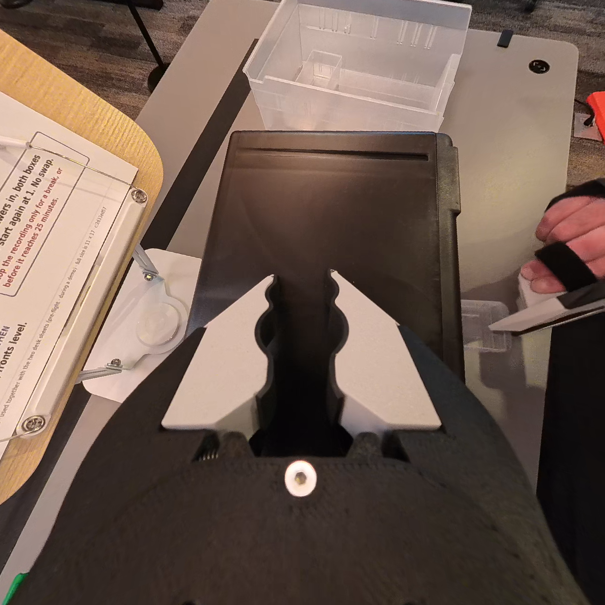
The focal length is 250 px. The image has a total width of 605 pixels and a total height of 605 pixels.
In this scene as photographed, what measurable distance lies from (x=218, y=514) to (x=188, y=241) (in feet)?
1.404

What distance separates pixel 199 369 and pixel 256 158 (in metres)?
0.162

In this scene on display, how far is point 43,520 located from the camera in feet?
1.041

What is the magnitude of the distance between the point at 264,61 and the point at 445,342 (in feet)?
1.623

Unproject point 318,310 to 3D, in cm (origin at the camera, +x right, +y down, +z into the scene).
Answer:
(0.9, 0.5, 14.8)

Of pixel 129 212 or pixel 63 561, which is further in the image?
pixel 129 212

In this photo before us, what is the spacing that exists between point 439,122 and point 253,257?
352mm

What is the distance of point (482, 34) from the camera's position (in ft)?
1.627

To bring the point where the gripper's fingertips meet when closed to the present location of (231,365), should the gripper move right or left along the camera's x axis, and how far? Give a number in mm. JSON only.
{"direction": "left", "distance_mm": 22}

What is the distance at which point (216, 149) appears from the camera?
460 mm

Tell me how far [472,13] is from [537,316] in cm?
225.2

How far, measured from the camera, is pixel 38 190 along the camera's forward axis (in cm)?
19.6

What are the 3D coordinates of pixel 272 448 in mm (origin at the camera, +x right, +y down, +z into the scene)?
(-16, 77, 134)

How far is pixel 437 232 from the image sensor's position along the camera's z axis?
6.15 inches

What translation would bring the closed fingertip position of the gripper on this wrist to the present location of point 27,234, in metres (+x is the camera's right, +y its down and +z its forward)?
(-0.206, -0.035, 0.039)

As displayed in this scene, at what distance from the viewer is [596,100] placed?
1208mm

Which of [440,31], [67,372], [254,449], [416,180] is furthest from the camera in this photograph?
[440,31]

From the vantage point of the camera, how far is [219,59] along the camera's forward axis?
52.1 centimetres

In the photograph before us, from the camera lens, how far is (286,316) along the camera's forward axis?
0.148 m

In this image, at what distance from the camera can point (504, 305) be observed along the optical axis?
33.9 centimetres

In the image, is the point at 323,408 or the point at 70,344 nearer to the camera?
the point at 323,408

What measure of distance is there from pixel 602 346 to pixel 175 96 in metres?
0.815

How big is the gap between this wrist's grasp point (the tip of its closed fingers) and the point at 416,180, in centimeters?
10.0

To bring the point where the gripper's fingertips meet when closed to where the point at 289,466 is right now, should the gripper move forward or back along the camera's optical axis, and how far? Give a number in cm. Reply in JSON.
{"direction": "back", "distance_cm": 10.1}

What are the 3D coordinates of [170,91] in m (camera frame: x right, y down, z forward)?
(-0.263, -0.420, 0.505)

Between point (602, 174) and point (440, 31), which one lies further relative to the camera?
point (602, 174)

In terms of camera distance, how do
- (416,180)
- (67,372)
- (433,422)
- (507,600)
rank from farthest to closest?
(67,372) → (416,180) → (433,422) → (507,600)
